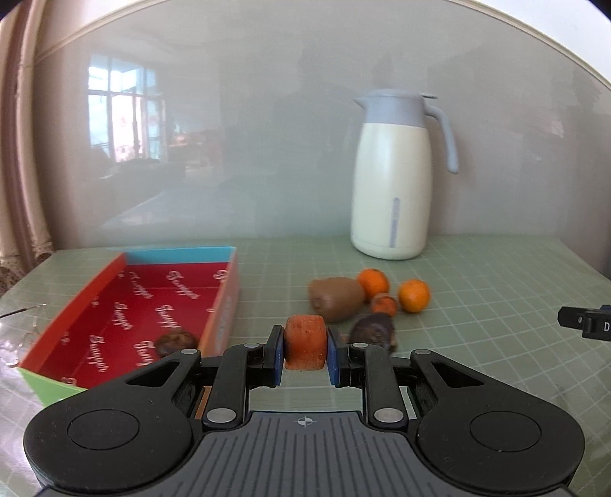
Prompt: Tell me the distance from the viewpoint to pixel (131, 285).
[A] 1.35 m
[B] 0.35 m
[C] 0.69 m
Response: B

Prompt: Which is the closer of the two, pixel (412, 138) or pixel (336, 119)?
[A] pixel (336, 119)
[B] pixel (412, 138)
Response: B

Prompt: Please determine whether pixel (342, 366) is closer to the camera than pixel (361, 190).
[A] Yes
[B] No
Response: A

